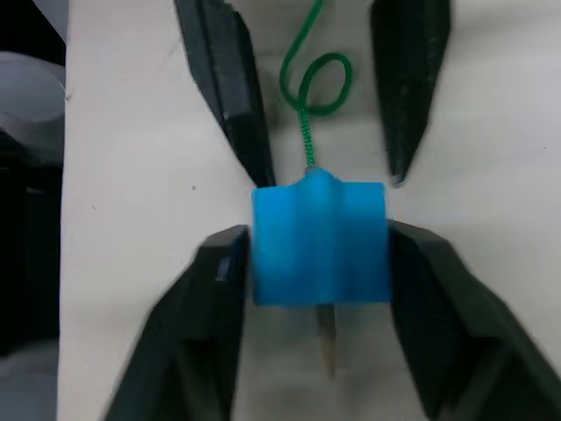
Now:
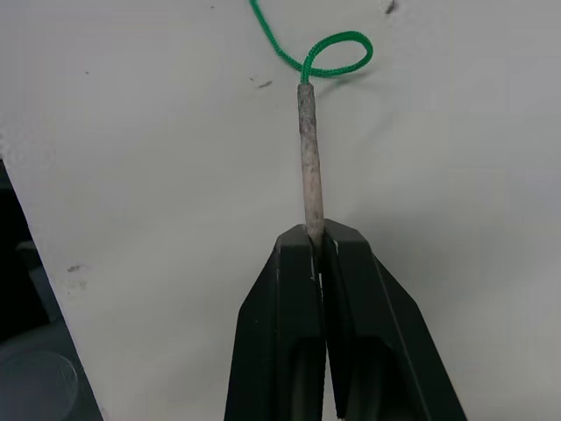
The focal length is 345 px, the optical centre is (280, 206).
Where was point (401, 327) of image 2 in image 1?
on the gripper
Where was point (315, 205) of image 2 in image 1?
moved
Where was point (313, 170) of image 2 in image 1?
moved
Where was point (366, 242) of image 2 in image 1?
on the gripper
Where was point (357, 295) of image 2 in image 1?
on the gripper
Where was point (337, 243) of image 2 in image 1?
on the gripper
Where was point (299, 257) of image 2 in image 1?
on the gripper
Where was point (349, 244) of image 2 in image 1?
on the gripper
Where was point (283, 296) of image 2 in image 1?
on the gripper
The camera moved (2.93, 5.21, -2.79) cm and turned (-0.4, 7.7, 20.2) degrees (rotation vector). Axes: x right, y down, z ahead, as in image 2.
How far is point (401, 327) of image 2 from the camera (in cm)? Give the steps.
Same point in image 1: it moves with the camera, so can't triangulate
Estimated depth ~ 6.1 cm
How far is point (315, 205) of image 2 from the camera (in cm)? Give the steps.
Same point in image 1: it moved, so can't triangulate
Estimated depth ~ 8.9 cm
